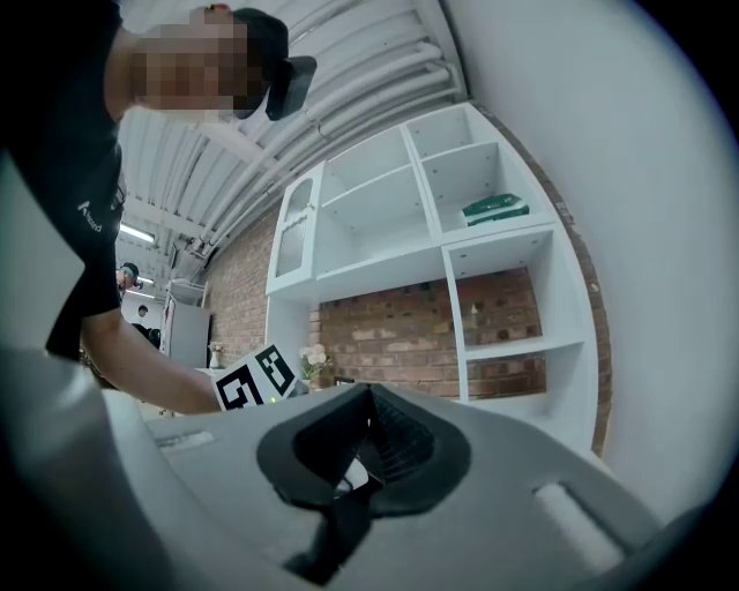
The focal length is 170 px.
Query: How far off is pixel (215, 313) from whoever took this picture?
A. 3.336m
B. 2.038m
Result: B
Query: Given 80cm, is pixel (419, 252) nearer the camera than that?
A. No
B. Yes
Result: B
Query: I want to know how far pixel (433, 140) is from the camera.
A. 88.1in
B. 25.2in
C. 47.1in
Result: B
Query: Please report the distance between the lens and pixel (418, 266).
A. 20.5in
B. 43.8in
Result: A
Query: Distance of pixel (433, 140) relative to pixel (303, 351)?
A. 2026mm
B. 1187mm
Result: B
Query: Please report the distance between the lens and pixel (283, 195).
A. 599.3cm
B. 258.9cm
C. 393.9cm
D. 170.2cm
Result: D
